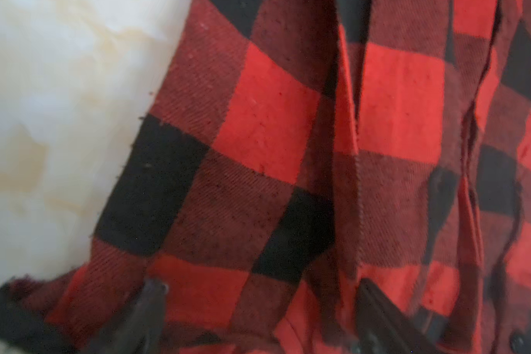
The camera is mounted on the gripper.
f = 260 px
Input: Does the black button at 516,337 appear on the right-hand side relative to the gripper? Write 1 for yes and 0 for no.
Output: 1
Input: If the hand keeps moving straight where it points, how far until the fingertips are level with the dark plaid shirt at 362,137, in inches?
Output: Approximately 1.3 in
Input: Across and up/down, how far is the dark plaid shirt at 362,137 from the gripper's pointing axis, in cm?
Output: Right by 4.4 cm, up by 4.3 cm
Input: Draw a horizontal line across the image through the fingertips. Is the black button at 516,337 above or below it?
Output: Below
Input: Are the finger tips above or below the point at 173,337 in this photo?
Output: Above
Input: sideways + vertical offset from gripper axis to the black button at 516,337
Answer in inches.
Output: Right by 7.2 in, down by 4.1 in
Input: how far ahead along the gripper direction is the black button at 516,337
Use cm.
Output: Approximately 4.1 cm
